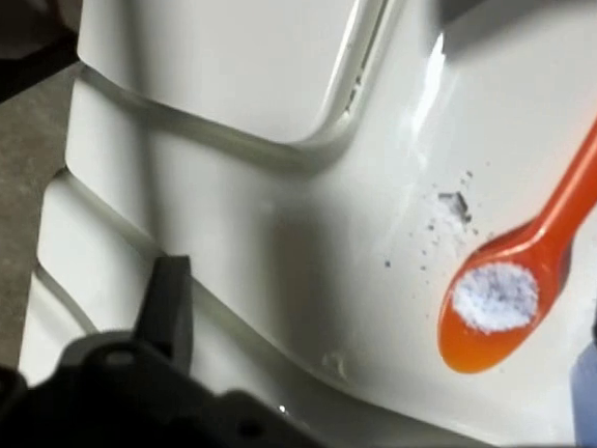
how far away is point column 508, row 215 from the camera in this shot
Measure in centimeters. 25 cm
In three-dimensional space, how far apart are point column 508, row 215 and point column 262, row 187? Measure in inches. 4 in
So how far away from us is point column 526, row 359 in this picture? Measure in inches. 11 in
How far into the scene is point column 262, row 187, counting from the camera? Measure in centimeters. 28 cm
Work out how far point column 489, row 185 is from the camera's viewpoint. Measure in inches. 10 in
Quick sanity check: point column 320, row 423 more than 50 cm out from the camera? Nope
